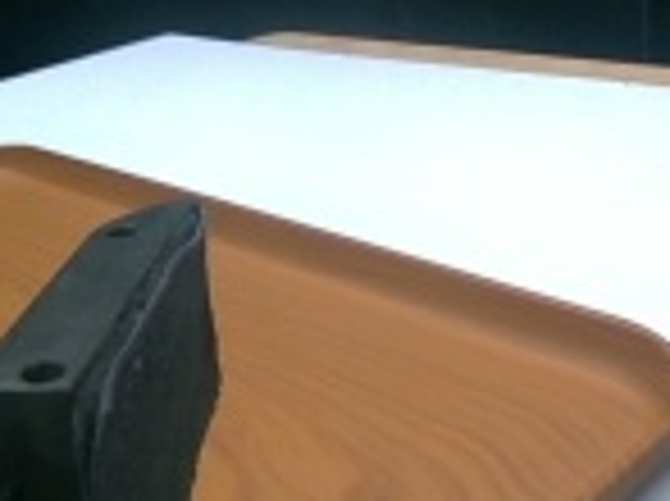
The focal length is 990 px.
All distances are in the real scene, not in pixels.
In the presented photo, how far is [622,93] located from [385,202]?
15.7cm

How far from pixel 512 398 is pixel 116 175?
22.7 cm

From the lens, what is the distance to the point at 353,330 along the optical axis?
0.926ft

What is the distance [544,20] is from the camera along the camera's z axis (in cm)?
159.7

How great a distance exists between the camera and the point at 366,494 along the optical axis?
0.705 feet

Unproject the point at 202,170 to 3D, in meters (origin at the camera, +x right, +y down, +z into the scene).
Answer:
(-0.058, -0.036, 0.445)

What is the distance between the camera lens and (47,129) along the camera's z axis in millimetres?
547

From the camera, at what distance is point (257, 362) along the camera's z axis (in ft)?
0.900

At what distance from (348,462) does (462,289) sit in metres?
0.071

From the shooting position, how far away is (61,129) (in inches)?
21.38

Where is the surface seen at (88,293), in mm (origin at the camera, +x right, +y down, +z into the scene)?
(-20, 3, 82)

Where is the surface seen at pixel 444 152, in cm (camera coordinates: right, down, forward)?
(4.8, -4.2, 42.3)

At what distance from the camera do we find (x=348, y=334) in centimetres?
28.1

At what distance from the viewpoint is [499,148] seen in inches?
16.61

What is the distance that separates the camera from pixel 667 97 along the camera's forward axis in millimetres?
450
